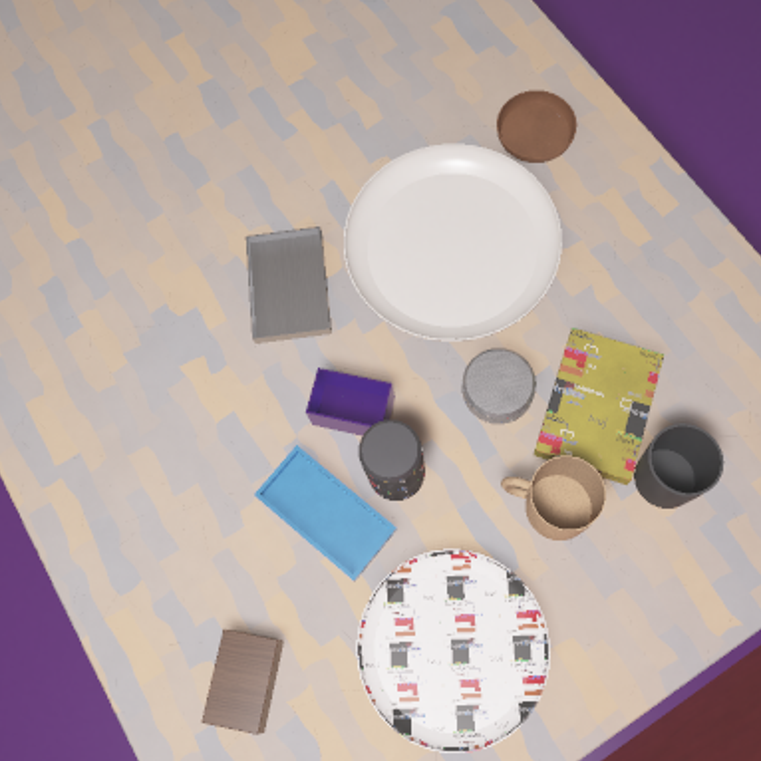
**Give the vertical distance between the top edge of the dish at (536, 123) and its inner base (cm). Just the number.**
2

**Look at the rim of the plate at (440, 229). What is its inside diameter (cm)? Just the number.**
27

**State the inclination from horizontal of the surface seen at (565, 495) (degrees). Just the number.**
0

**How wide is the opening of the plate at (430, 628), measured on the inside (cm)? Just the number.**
20

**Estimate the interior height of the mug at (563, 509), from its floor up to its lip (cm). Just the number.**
9

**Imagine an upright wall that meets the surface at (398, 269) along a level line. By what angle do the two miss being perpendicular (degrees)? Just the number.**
0

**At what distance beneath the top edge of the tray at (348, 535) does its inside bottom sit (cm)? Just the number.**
1

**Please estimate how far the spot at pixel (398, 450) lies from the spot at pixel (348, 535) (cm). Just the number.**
15

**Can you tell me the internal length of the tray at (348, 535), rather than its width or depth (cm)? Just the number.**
14

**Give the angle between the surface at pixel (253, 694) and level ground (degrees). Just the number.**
1

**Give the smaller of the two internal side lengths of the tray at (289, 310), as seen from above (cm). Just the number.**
9

